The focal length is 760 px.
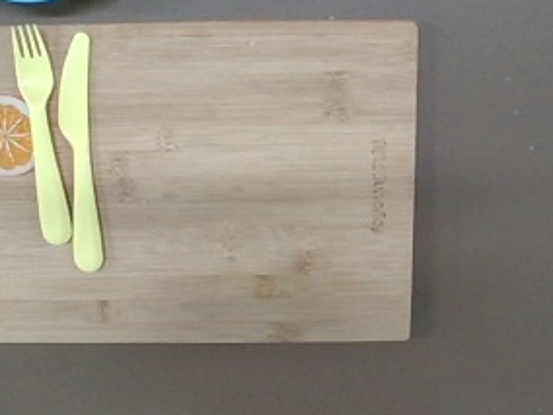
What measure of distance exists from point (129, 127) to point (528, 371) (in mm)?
358

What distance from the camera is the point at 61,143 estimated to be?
535mm

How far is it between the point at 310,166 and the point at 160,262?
13.1 centimetres

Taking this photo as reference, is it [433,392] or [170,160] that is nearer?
[170,160]

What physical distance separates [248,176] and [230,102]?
0.179 feet

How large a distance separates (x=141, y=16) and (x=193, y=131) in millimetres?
90

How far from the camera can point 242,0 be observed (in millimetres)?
527

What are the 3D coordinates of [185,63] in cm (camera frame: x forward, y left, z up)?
(52.4, 6.3, 10.1)

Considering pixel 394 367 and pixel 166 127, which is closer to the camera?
pixel 166 127

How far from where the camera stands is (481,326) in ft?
1.92

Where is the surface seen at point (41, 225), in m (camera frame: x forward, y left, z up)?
(0.549, 0.171, -0.012)

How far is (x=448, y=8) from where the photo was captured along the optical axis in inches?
20.82

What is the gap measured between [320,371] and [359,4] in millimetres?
279

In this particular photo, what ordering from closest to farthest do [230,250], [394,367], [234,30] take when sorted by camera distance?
[234,30], [230,250], [394,367]

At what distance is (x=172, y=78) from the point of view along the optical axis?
0.53m

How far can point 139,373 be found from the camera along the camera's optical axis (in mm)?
595

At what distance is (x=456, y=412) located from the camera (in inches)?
23.73

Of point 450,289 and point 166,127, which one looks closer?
point 166,127

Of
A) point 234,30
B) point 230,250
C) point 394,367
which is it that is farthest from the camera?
point 394,367

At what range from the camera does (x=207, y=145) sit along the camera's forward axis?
538mm

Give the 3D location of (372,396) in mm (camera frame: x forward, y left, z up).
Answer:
(599, -76, -148)

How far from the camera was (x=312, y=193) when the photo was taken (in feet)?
1.79

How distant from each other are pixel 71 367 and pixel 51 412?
42 millimetres
